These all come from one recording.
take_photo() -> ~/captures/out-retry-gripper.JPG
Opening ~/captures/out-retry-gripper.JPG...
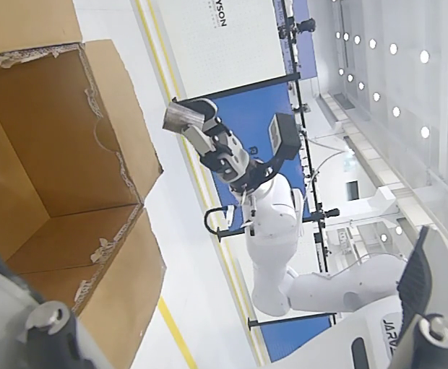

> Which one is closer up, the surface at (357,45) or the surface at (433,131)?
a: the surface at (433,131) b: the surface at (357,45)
a: the surface at (433,131)
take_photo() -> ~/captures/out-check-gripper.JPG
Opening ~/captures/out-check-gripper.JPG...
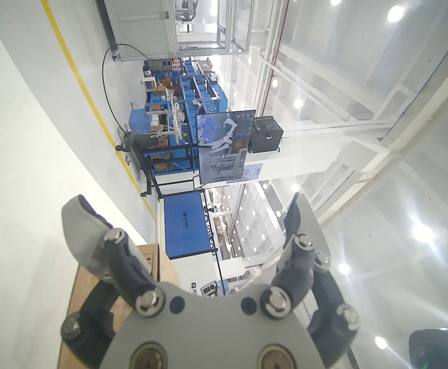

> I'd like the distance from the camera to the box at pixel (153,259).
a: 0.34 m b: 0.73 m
a: 0.34 m
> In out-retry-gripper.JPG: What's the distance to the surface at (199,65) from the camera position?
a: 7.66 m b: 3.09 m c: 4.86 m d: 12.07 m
b: 3.09 m
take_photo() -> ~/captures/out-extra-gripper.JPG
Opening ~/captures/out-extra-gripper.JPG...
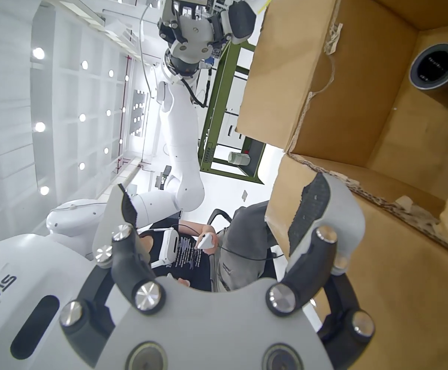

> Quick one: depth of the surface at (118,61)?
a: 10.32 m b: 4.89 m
b: 4.89 m
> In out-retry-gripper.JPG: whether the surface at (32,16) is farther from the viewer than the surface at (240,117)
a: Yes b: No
b: No
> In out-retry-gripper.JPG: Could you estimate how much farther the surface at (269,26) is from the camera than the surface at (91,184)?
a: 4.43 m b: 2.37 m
b: 2.37 m
